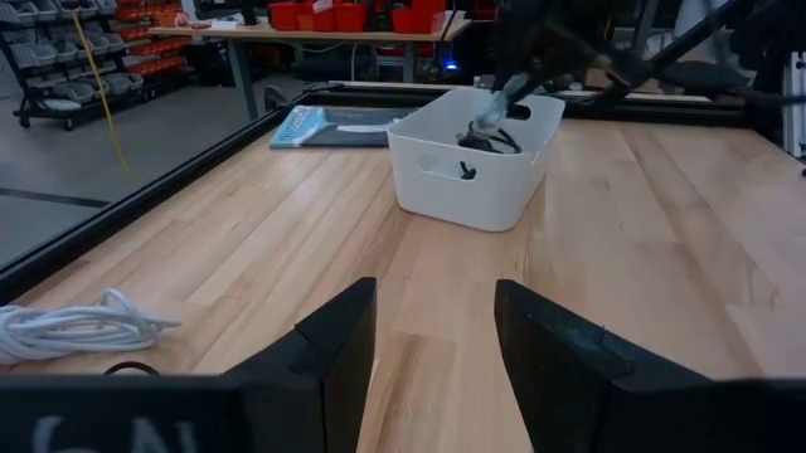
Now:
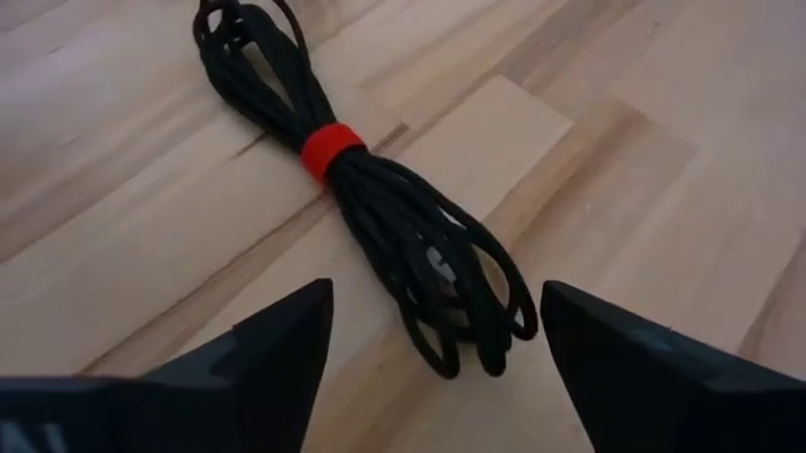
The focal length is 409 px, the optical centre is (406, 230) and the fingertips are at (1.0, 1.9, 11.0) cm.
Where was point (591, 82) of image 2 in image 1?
[380, 328]
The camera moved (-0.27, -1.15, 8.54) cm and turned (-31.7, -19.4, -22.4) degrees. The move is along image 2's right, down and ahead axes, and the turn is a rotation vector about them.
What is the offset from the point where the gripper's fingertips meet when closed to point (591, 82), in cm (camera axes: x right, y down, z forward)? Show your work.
Same point in image 1: (380, 328)
Lens distortion: small
Corrected for the turn = (380, 328) rotated by (31.7, 19.4, 22.4) degrees = (532, 109)
Shift in x = 532 - 591 = -59 px
Pixels from centre = 532 - 406 = 126 px
Depth = (focal length * move right - pixels from centre * move ahead) / shift = (409 * (-0.27) - 126 * 8.54) / (-59) = (-110.43 - 1076.04) / (-59) = -1186.47 / (-59) = 20.1 cm
Right of the camera = (x - centre x) * depth / focal length = (591 - 406) * 20.1 / 409 = 9.1 cm
Down from the camera = (y - centre y) * depth / focal length = (82 - 230) * 20.1 / 409 = -7.3 cm
From the fingertips = (right, down, depth) - fingertips = (9.1, -7.3, 20.1) - (1.0, 1.9, 11.0) = (8.1, -9.2, 9.1) cm
Between the fingers? no
